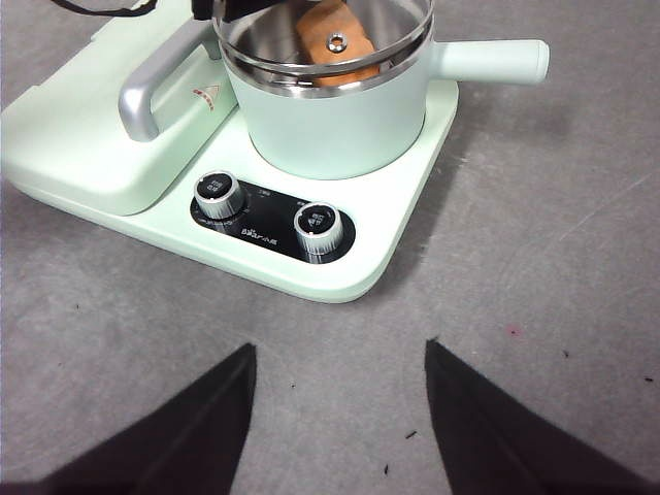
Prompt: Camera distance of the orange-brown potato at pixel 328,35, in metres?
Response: 0.336 m from the camera.

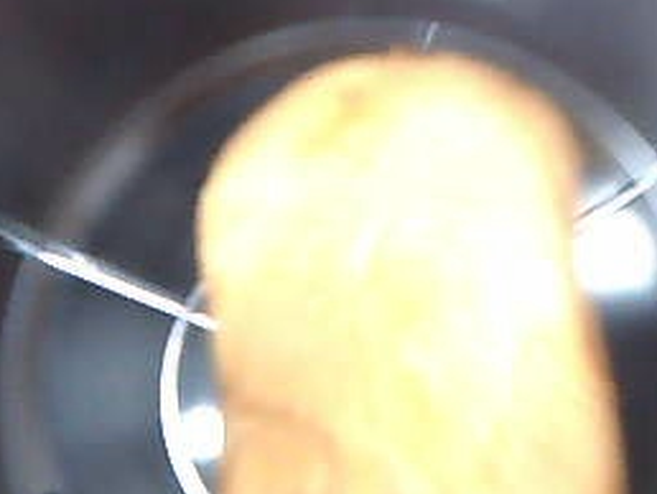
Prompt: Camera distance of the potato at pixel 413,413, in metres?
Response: 0.126 m from the camera.

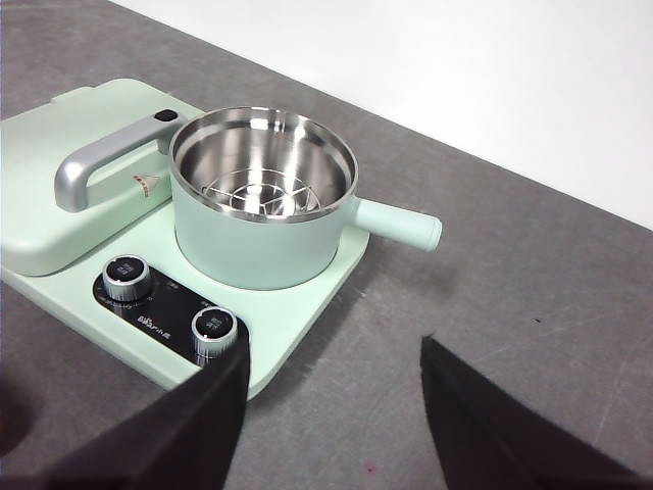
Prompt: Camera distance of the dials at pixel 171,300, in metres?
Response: 0.366 m from the camera.

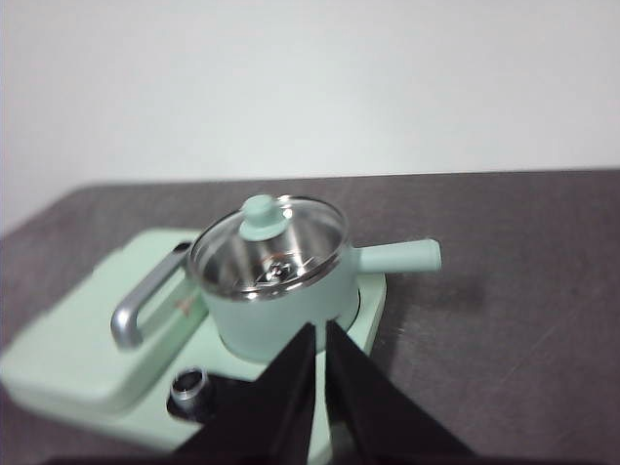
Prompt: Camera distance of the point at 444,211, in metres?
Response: 0.670 m from the camera.

